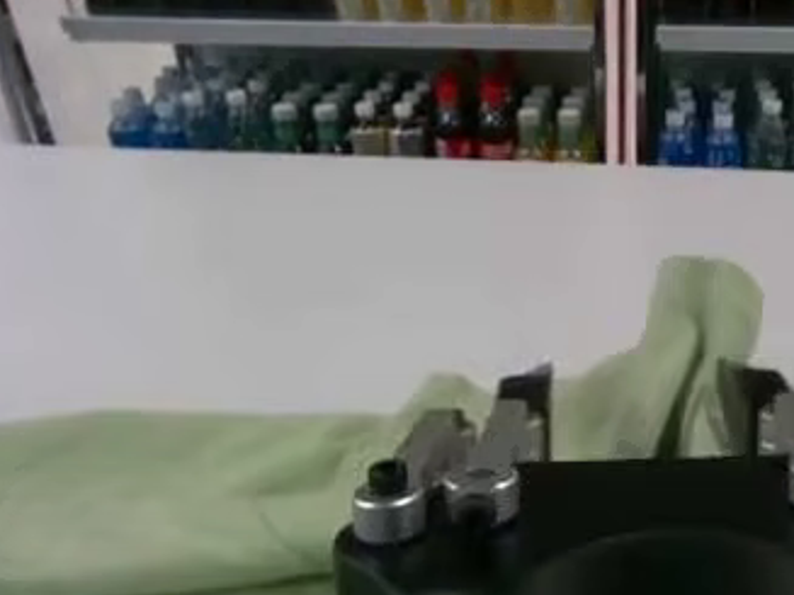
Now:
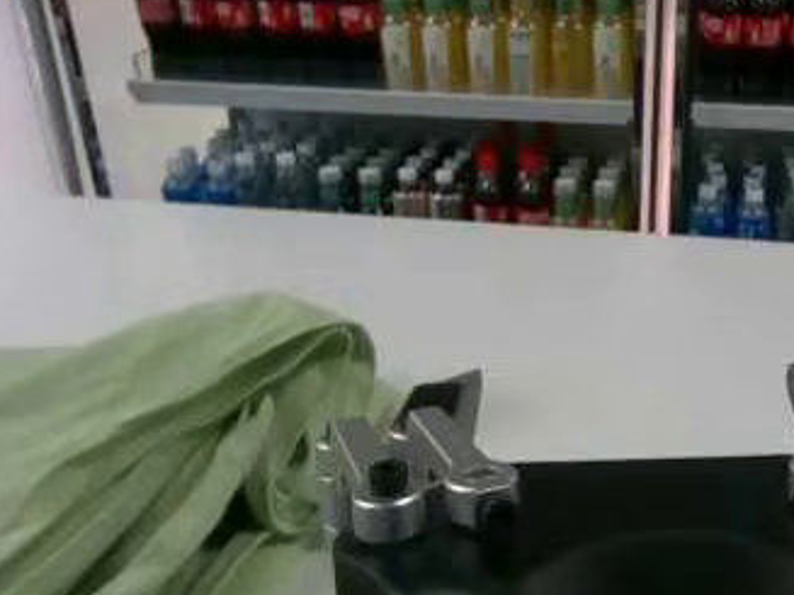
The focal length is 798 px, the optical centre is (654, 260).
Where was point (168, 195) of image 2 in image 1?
[115, 139]
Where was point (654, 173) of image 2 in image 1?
[621, 101]
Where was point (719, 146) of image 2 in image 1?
[687, 71]
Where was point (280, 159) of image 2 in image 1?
[231, 97]
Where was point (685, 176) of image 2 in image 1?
[652, 102]
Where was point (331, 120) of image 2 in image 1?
[283, 54]
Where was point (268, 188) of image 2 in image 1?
[220, 128]
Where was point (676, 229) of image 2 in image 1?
[644, 158]
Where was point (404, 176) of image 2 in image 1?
[361, 111]
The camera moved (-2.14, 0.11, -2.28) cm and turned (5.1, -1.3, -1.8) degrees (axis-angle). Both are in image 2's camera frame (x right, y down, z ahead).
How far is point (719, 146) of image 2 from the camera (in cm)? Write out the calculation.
In image 1: (687, 71)
Lens distortion: small
Without the rotation = (687, 71) rotated by (-5.1, 1.3, 1.8) degrees = (709, 146)
Shift in x = 709 - 719 = -10 px
Pixels from centre = 709 - 654 = 55 px
Depth = (focal length × move right - pixels from centre × move ahead) / shift = (798 × (-2.14) - 55 × (-2.28)) / (-10) = (-1707.72 - (-125.4)) / (-10) = -1582.32 / (-10) = 158.2 cm
